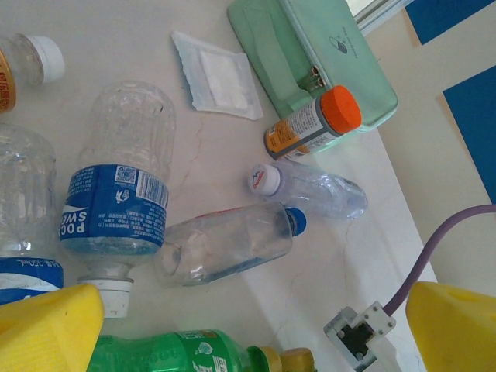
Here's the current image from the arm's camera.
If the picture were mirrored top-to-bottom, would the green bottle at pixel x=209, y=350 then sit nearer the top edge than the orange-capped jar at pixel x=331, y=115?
Yes.
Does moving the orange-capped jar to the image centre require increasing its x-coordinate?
No.
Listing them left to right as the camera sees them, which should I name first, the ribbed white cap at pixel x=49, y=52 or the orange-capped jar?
The ribbed white cap.
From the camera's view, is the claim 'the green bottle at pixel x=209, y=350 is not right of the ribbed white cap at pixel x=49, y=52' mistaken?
Yes.
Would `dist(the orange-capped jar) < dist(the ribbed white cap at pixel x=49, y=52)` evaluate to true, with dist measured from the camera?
No.
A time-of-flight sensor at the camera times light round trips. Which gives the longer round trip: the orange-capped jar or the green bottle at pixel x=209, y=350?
The orange-capped jar.
